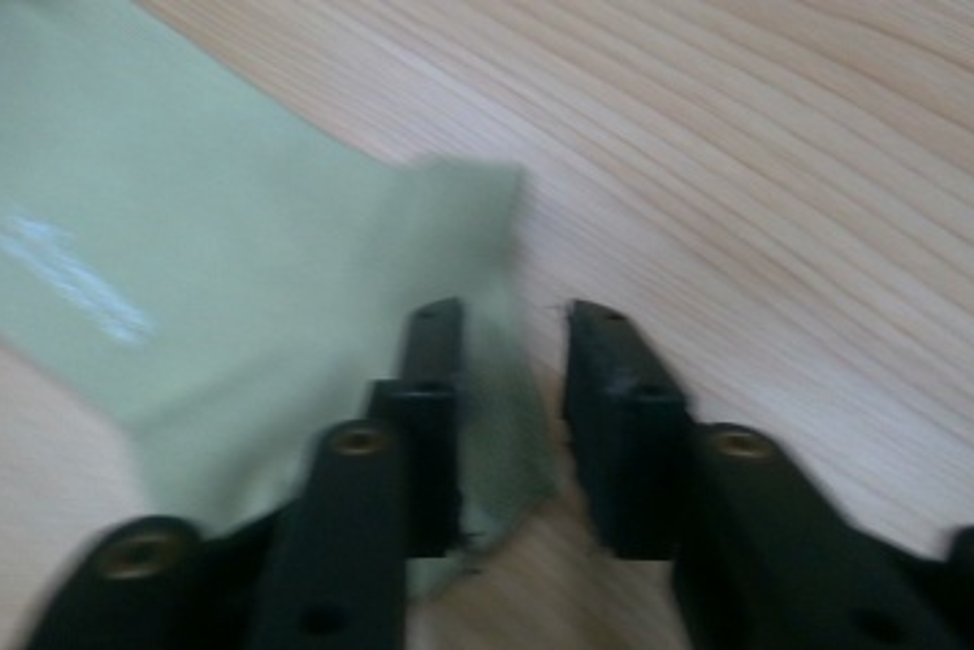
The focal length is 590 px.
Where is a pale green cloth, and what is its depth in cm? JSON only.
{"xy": [201, 258], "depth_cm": 11.0}
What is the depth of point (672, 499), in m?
0.074
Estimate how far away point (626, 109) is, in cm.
13.9
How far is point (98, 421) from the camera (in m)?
0.121
